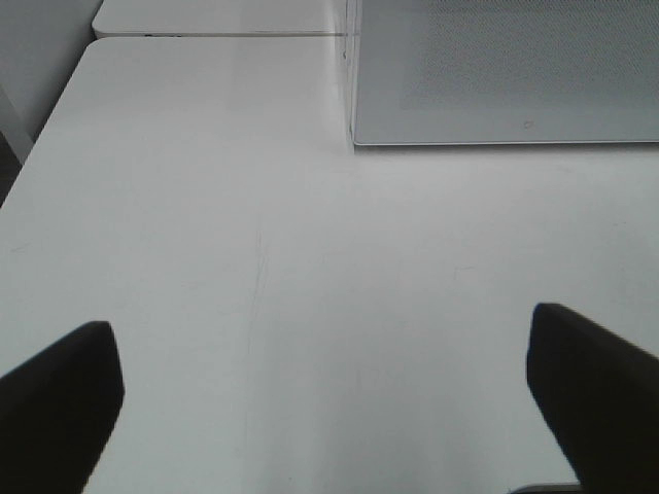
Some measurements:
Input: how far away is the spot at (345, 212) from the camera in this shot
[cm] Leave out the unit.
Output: 49.6
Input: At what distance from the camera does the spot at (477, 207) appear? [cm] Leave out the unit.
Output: 49.8
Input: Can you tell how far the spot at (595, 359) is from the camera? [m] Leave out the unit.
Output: 0.096
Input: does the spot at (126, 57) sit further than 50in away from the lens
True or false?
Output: false
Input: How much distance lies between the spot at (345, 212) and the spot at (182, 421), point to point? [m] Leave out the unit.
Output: 0.234
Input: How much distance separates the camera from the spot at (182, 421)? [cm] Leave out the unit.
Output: 36.7
